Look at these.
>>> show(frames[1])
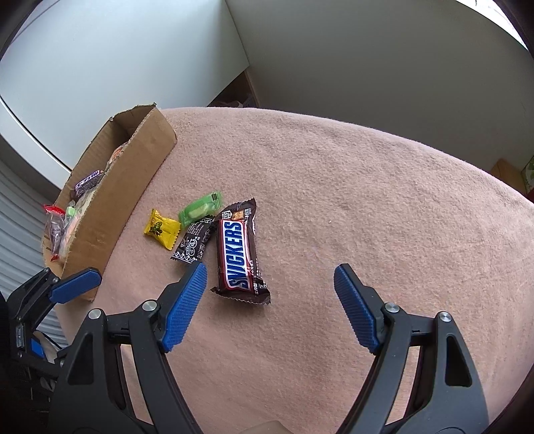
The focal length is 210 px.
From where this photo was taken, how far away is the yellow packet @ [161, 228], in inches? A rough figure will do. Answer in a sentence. The camera is 7 inches from the yellow packet @ [161, 228].
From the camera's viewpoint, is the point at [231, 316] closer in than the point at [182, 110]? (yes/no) yes
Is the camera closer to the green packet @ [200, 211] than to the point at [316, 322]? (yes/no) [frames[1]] no
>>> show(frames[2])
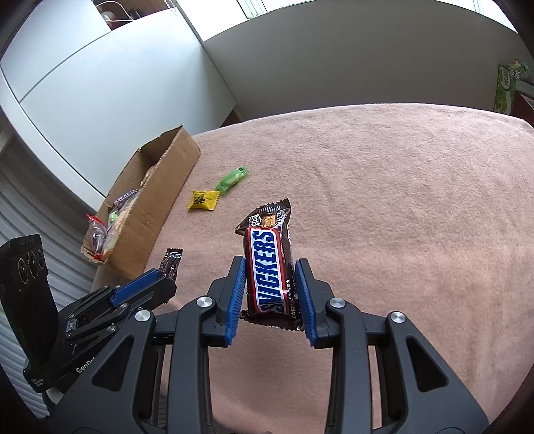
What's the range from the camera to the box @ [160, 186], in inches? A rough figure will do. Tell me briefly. Roughly 10 inches.
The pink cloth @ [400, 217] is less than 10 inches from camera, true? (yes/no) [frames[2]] yes
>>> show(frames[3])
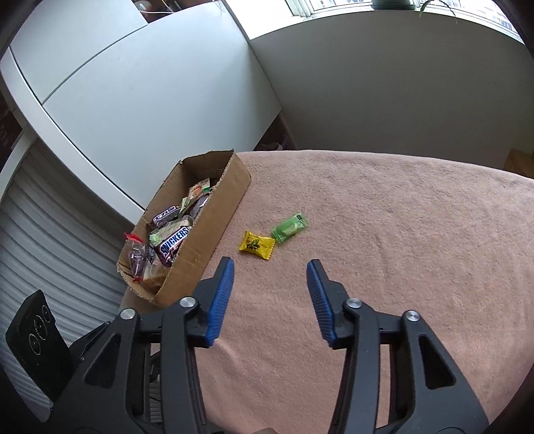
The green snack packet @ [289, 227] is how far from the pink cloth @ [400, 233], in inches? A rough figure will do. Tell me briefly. Best guess: 5 inches.
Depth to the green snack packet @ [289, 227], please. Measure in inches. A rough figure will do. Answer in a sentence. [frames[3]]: I'd estimate 10 inches.
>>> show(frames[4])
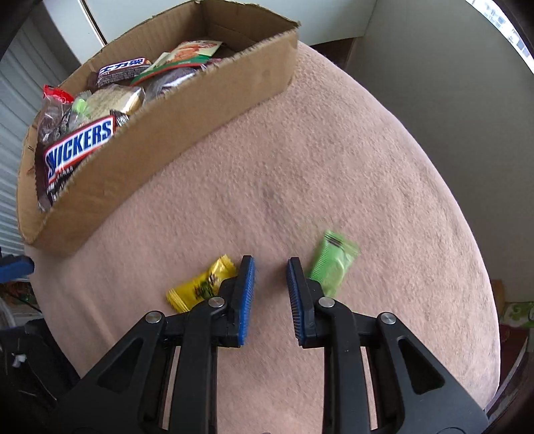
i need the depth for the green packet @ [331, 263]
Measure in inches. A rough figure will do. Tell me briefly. About 5 inches.
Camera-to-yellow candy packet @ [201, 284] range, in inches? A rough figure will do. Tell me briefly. 4 inches.
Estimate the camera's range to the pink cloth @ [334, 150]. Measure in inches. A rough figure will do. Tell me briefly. Roughly 6 inches from the viewpoint.
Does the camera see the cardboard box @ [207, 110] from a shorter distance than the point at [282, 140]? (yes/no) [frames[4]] yes
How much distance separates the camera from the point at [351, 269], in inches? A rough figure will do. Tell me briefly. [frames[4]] Somewhere near 5 inches.
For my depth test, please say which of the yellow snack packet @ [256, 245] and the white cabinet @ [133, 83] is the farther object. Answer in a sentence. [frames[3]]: The farther one is the white cabinet.
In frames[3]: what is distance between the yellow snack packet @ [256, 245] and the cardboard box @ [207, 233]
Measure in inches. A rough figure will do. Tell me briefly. 3 inches
